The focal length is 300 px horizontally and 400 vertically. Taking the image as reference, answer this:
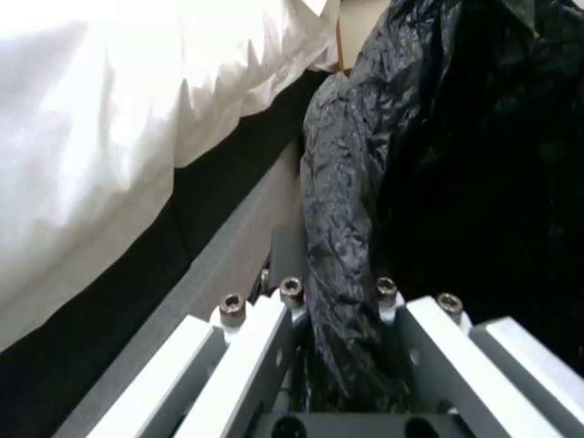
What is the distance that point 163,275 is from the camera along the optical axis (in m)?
0.415

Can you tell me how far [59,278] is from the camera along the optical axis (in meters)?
0.253

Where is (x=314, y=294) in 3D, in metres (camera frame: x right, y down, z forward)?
(0.008, 0.020, 0.102)

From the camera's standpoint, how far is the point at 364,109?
12.3 centimetres

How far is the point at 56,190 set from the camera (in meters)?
0.226

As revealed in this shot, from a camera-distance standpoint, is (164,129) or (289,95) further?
(289,95)

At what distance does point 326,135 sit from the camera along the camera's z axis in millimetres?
124

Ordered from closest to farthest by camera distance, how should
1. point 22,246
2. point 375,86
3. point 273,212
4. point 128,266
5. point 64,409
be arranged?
1. point 375,86
2. point 22,246
3. point 64,409
4. point 128,266
5. point 273,212

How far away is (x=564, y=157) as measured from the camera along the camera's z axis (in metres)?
0.168

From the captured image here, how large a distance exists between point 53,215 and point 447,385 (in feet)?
0.884

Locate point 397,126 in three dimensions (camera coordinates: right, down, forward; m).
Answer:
(0.044, -0.028, 0.123)

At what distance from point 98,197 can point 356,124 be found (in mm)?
231

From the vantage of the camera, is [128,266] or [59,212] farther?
[128,266]

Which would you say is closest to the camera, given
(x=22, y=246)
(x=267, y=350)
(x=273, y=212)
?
(x=267, y=350)

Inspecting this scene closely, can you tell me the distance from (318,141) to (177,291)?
14.41 inches

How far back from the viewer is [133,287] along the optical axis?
367mm

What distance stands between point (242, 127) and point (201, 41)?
8.11 inches

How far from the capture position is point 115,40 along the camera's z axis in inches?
10.43

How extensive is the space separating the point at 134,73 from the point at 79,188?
95 mm

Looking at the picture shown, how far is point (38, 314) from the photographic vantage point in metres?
0.253

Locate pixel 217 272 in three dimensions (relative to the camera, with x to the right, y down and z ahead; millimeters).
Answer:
(-117, 64, 473)

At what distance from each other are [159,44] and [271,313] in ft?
0.952

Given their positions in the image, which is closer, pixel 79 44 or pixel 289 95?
pixel 79 44
